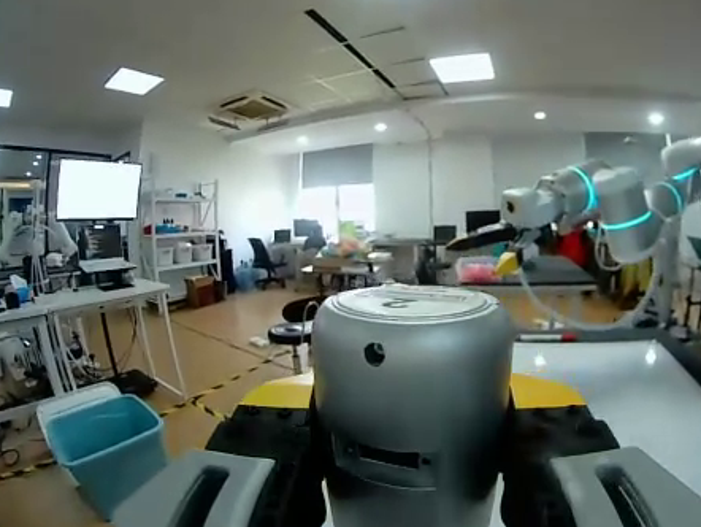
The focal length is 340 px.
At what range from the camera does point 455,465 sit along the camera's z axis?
2.69 inches

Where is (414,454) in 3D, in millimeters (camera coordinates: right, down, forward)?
(13, 46, 69)

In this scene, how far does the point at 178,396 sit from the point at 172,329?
1557mm

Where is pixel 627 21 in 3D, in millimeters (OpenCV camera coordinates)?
(2018, -1857, 1379)

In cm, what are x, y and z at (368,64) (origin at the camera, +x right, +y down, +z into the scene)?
(10.5, -195.3, 290.4)

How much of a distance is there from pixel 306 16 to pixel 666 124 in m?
4.898

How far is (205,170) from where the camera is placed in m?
4.807

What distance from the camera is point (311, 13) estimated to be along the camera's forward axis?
1.982 metres

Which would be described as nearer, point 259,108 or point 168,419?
point 168,419

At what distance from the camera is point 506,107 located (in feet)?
11.643

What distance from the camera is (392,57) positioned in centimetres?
275.4

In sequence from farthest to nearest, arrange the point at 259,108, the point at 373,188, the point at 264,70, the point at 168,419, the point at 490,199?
1. the point at 373,188
2. the point at 490,199
3. the point at 259,108
4. the point at 264,70
5. the point at 168,419

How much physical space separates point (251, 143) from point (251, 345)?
3.719 meters

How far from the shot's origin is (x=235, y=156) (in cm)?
520.9

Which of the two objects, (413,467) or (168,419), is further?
(168,419)

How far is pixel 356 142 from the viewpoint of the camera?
5201 millimetres

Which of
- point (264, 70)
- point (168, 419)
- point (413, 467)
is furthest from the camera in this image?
point (264, 70)

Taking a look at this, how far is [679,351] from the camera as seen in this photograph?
1.430ft

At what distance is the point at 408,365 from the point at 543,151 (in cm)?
503.1

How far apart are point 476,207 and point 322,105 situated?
8.529 ft

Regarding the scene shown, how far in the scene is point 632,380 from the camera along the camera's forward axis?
1.351 feet

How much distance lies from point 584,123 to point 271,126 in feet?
15.121

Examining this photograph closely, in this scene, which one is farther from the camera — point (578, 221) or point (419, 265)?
point (419, 265)
